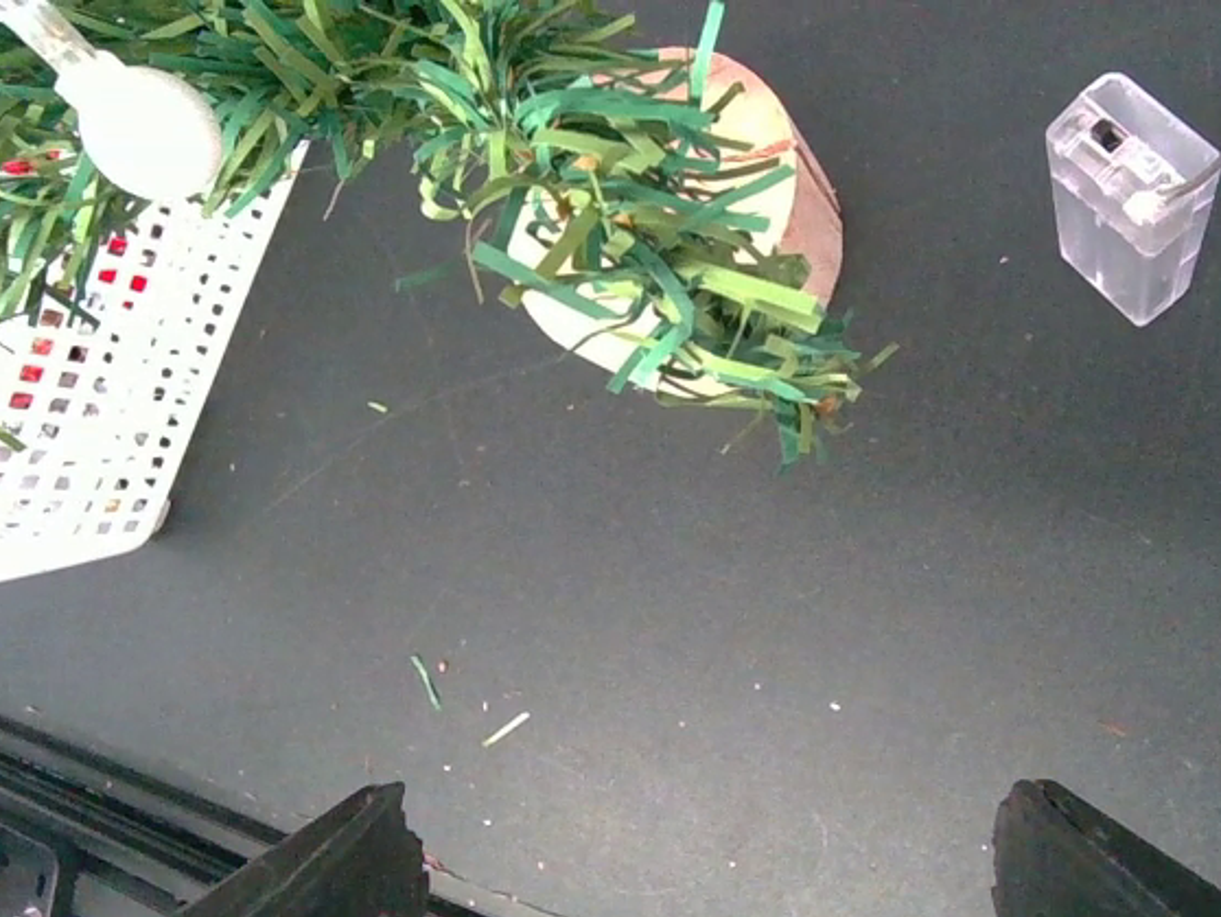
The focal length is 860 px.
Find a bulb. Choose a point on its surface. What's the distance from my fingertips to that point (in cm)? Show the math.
Where the fingertips would meet: pixel (709, 826), depth ≈ 9.6 cm
Bulb: pixel (152, 136), depth ≈ 10.4 cm
Ahead = object depth − fingertip depth = 10.4 − 9.6 = 0.8 cm
Right of the fingertips ≈ -6.8 cm
Down from the fingertips ≈ -8.1 cm
Total distance = √(ahead² + right² + down²) = √(0.8² + (-6.8)² + (-8.1)²) = 10.6 cm
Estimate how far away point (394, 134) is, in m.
0.137
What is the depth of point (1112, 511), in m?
0.234
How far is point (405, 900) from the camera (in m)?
0.090
